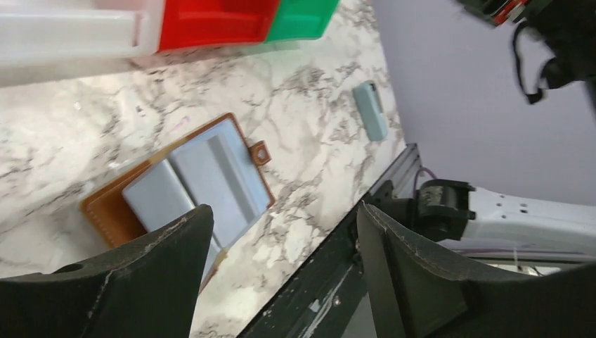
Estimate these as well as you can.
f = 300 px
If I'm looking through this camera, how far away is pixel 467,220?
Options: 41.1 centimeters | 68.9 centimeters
41.1 centimeters

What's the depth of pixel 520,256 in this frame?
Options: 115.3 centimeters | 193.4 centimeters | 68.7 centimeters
68.7 centimeters

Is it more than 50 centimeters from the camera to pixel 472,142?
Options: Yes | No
Yes

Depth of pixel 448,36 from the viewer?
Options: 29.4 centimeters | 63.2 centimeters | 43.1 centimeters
63.2 centimeters

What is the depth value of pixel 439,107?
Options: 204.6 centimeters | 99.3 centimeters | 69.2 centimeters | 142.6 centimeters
69.2 centimeters

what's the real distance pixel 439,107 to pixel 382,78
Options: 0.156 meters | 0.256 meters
0.156 meters

